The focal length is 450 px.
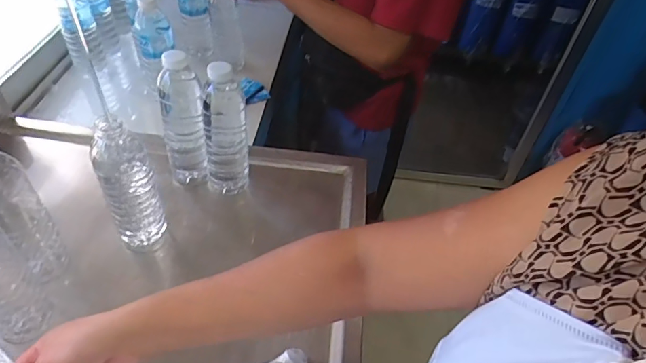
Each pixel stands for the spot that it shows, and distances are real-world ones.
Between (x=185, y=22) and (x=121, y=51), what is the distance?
0.541ft

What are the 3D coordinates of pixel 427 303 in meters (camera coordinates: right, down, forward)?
(0.088, 0.102, 0.377)

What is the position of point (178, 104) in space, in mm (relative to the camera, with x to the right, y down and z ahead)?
(-202, -107, 635)

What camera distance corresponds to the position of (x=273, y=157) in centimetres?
75.5

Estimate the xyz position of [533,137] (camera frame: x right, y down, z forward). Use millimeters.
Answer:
(866, -182, 1827)

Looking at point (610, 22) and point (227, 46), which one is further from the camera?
point (610, 22)

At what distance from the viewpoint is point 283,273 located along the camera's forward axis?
0.403 metres

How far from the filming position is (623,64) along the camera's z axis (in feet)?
5.126

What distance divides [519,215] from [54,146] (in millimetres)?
761

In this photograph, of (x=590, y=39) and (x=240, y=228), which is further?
(x=590, y=39)

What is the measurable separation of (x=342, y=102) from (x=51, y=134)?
552 mm

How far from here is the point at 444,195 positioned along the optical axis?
2.033 m

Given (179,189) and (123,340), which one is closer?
(123,340)

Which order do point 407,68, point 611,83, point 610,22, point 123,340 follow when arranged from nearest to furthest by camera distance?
point 123,340 → point 407,68 → point 610,22 → point 611,83

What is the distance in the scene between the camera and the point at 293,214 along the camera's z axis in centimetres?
67.7

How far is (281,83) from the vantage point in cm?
139.2

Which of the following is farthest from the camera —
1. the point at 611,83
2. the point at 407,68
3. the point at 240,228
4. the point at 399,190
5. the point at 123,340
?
the point at 399,190

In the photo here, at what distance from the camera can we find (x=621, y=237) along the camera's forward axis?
0.744 ft

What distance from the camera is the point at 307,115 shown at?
1503 millimetres

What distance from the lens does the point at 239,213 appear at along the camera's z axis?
0.665m

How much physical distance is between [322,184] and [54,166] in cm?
47.5

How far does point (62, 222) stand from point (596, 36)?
1.638 meters

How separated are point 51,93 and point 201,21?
32.4cm
